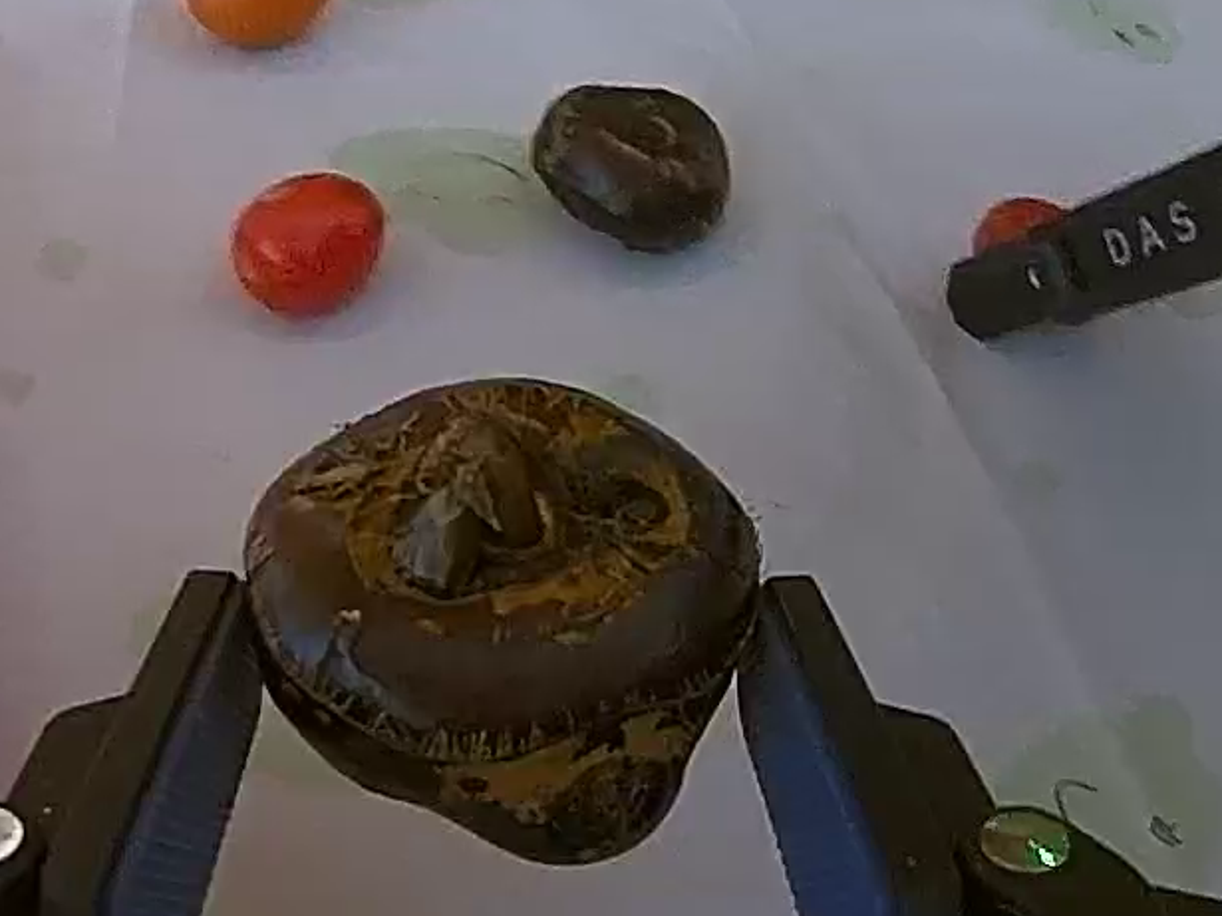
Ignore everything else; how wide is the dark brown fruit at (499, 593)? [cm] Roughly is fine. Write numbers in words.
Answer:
five centimetres
